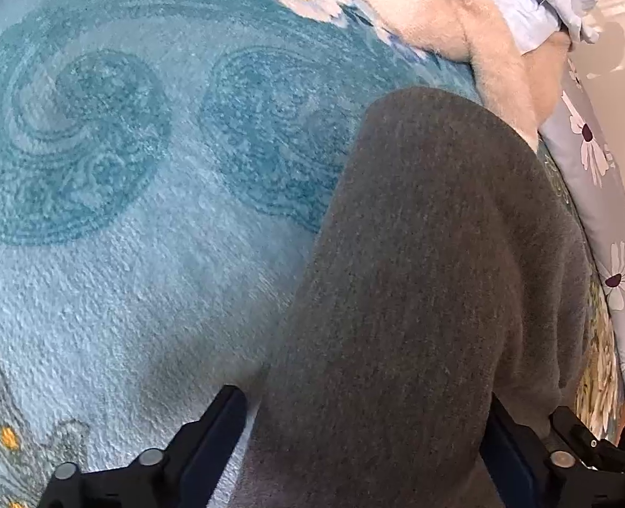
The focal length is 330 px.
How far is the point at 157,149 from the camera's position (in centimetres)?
11.8

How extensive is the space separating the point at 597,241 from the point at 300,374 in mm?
548

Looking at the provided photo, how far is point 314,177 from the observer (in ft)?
0.505

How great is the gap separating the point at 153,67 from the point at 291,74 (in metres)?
0.074

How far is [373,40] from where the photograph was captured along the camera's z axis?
0.697 ft

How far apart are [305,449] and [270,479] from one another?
0.016 m

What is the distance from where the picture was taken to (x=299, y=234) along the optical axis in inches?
5.55

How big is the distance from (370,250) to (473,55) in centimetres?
27.3

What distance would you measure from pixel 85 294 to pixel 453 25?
311 mm

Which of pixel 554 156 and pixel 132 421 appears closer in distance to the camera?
pixel 132 421

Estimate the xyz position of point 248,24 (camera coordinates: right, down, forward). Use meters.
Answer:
(-0.041, -0.134, 0.158)

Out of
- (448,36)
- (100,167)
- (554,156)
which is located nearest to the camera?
(100,167)

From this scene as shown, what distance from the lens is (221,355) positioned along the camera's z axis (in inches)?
4.37

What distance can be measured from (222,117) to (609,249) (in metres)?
0.582

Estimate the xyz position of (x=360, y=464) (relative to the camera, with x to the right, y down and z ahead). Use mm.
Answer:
(12, 55, 75)

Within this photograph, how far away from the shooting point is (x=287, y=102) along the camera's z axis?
0.158 metres

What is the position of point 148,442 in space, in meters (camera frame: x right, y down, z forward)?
(-0.058, 0.060, 0.089)

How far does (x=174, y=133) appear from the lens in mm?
123

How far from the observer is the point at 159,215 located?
0.112 m

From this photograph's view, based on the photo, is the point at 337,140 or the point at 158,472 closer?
the point at 158,472

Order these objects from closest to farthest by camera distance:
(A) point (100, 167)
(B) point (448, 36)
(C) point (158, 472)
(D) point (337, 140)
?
(C) point (158, 472)
(A) point (100, 167)
(D) point (337, 140)
(B) point (448, 36)

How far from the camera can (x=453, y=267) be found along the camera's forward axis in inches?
3.56
